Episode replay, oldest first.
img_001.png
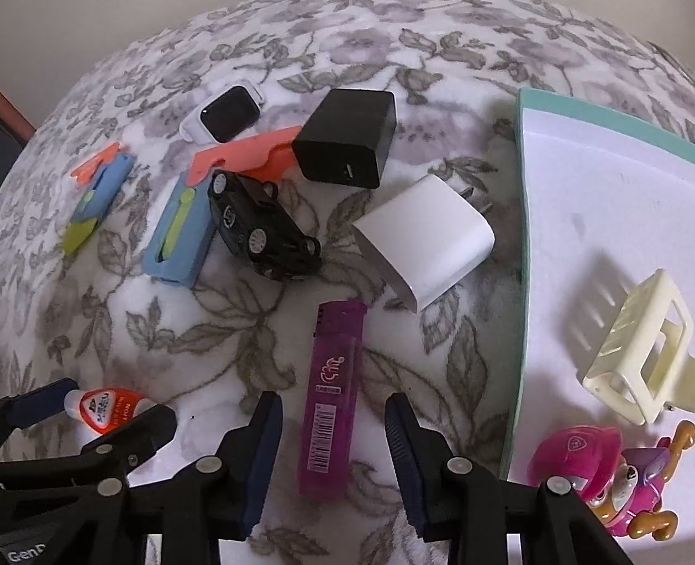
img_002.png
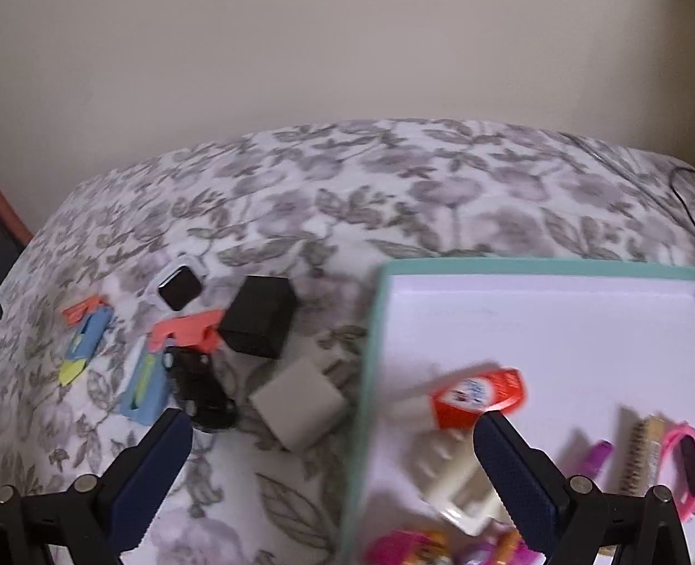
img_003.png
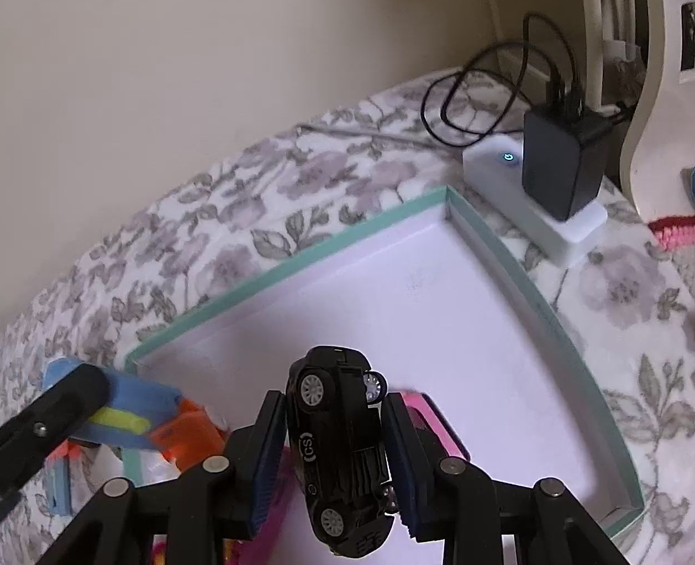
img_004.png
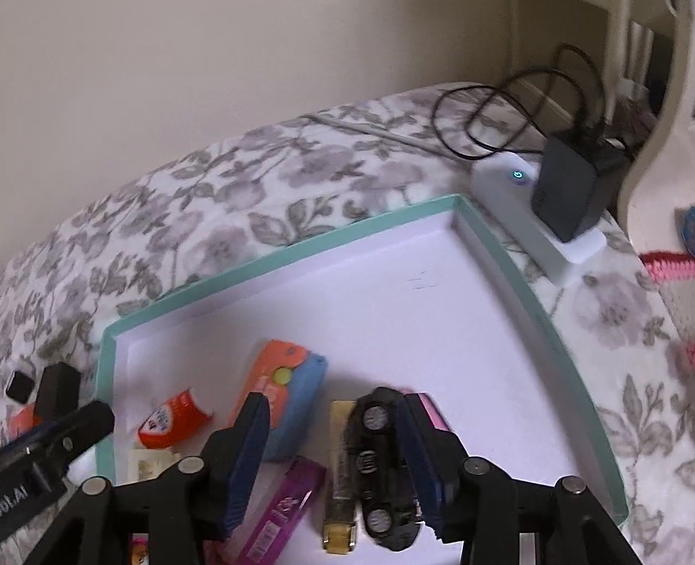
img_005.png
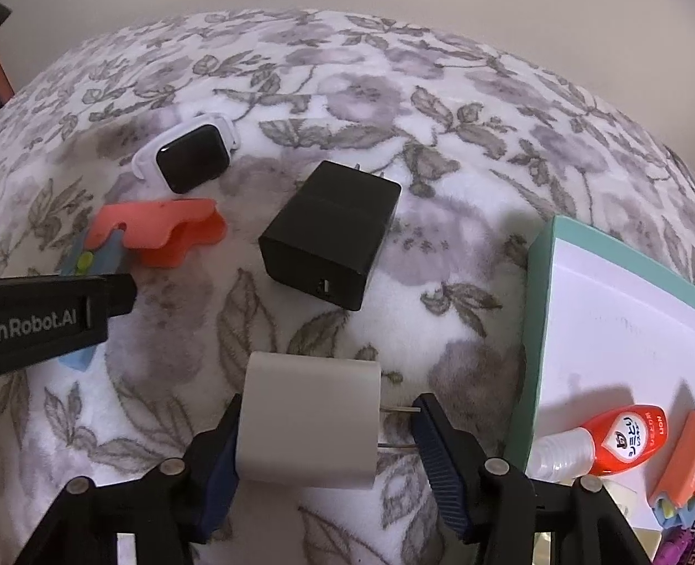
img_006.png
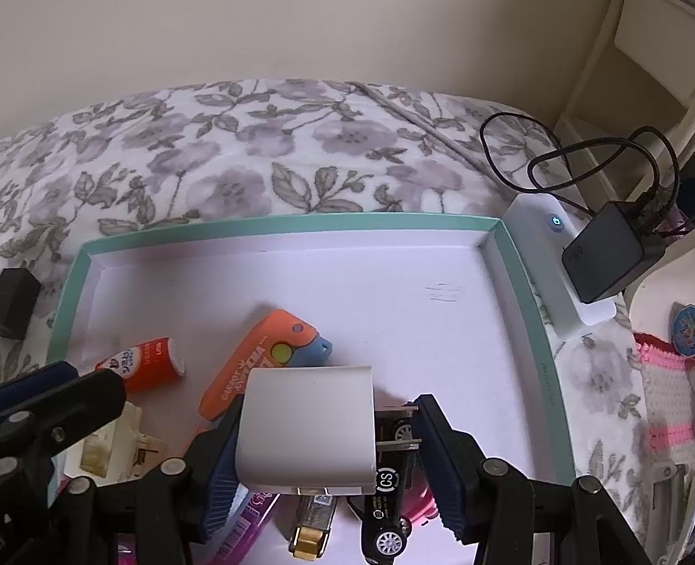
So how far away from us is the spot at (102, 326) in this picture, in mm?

181 millimeters

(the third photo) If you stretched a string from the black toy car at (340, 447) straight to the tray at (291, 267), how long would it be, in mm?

156 millimeters

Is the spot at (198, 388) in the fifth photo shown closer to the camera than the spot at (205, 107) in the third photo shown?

yep

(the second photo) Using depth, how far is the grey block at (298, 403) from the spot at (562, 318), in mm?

178 millimeters

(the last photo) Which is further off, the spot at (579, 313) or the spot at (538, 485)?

the spot at (579, 313)

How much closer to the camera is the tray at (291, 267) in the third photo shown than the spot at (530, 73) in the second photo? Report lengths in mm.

89 millimeters

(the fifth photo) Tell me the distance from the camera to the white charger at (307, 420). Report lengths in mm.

91 millimeters

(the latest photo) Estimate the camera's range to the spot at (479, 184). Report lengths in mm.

277 millimeters

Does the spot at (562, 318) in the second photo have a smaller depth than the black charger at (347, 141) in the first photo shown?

nope

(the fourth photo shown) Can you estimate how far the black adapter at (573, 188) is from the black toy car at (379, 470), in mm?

181 millimeters

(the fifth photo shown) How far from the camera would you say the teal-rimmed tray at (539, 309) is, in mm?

113 millimeters

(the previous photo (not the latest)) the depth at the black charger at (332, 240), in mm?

119 millimeters

